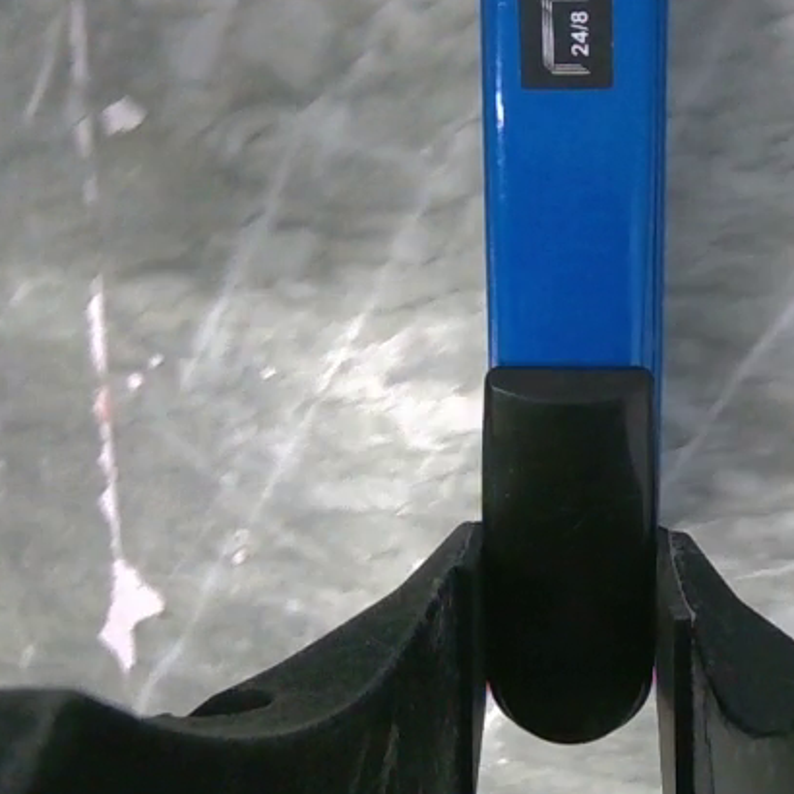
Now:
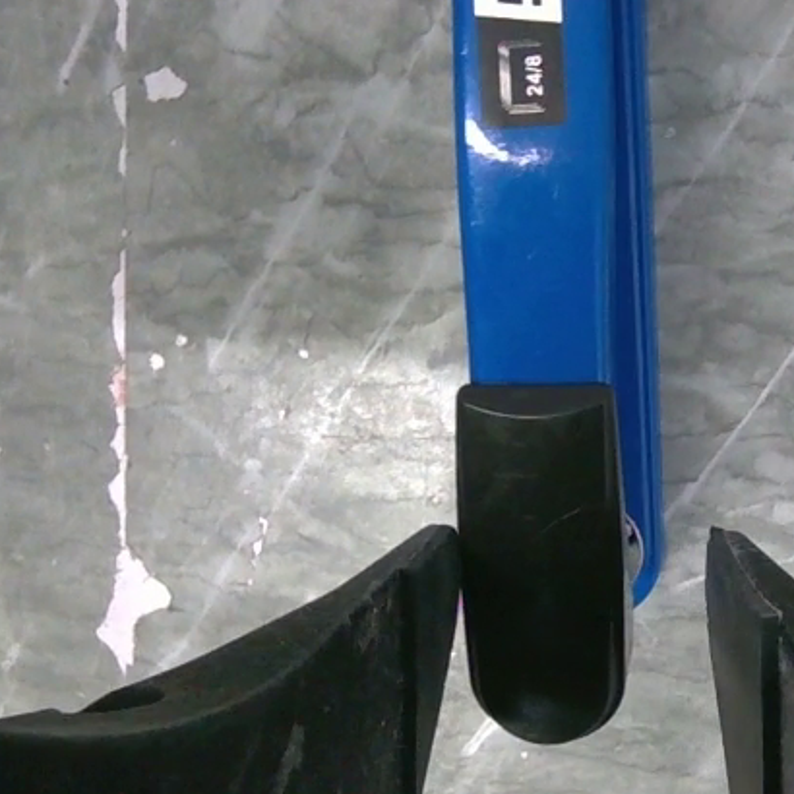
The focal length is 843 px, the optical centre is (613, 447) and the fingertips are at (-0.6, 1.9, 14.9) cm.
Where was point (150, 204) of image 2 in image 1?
[118, 231]
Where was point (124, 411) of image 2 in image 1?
[110, 428]
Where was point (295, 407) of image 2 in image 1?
[264, 424]
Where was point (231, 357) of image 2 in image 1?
[201, 376]
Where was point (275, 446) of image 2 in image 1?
[249, 461]
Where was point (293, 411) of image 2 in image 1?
[263, 427]
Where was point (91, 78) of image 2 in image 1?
[56, 112]
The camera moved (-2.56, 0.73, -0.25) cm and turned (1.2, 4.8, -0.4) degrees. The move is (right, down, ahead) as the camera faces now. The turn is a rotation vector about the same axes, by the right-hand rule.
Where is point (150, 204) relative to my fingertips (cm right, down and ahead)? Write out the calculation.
Same point in image 1: (118, 231)
Lens distortion: small
Without the rotation = (118, 231) rotated by (-1.2, -4.8, 0.4) degrees = (22, 234)
Shift in x = 22 - 150 = -128 px
Pixels from centre = 22 - 613 = -591 px
Depth = (focal length · move right - pixels from centre · move ahead) / shift = (843 · (-2.56) - (-591) · (-0.25)) / (-128) = (-2158.08 - 147.75) / (-128) = -2305.83 / (-128) = 18.0 cm
Right of the camera = (x - centre x) · depth / focal length = (150 - 613) · 18.0 / 843 = -9.9 cm
Down from the camera = (y - centre y) · depth / focal length = (204 - 447) · 18.0 / 843 = -5.2 cm
From the fingertips = (right, down, depth) - fingertips = (-9.9, -5.2, 18.0) - (-0.6, 1.9, 14.9) = (-9.3, -7.1, 3.1) cm
Is that point where the fingertips would close? no
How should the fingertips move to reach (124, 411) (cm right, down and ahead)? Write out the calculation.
Same point in image 1: (110, 428)
Lens distortion: small
Without the rotation = (110, 428) rotated by (-1.2, -4.8, 0.4) degrees = (9, 441)
Shift in x = 9 - 124 = -115 px
Pixels from centre = 9 - 613 = -604 px
Depth = (focal length · move right - pixels from centre · move ahead) / shift = (843 · (-2.56) - (-604) · (-0.25)) / (-115) = (-2158.08 - 151) / (-115) = -2309.08 / (-115) = 20.1 cm
Right of the camera = (x - centre x) · depth / focal length = (124 - 613) · 20.1 / 843 = -11.7 cm
Down from the camera = (y - centre y) · depth / focal length = (411 - 447) · 20.1 / 843 = -0.9 cm
From the fingertips = (right, down, depth) - fingertips = (-11.7, -0.9, 20.1) - (-0.6, 1.9, 14.9) = (-11.1, -2.8, 5.2) cm
Is that point where the fingertips would close? no
